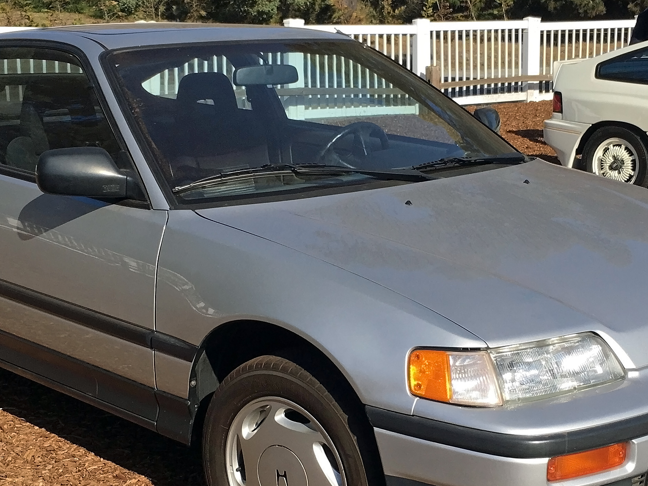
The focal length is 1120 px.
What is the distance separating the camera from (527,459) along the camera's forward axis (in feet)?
9.26

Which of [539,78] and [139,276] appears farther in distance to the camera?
[539,78]

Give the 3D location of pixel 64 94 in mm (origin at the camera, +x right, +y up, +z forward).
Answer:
(-980, 563, 4257)

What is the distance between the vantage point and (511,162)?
4543 mm

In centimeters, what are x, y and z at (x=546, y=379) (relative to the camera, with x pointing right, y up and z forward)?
(58, -36, 296)

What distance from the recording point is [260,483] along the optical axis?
3431 millimetres

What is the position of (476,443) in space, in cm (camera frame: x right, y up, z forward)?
(39, -51, 285)

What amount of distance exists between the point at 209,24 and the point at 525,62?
1362 centimetres

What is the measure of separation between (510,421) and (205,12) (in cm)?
3952

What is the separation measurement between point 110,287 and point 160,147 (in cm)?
51

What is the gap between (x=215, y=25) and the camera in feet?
15.6

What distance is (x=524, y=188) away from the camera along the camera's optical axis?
13.5 feet

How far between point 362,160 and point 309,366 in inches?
46.6

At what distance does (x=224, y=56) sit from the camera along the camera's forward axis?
4.36 metres

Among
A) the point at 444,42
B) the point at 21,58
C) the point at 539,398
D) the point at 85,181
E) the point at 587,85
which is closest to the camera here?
the point at 539,398

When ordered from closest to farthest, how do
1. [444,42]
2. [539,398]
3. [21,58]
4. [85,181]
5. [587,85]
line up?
[539,398] → [85,181] → [21,58] → [587,85] → [444,42]

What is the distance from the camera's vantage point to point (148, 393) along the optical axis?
3.78m

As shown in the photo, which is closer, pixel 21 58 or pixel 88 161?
pixel 88 161

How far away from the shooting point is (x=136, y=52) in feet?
13.9

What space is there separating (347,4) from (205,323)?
34.7 m

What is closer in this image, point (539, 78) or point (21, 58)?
point (21, 58)

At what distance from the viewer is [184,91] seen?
419 cm

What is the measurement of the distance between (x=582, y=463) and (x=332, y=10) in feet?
122
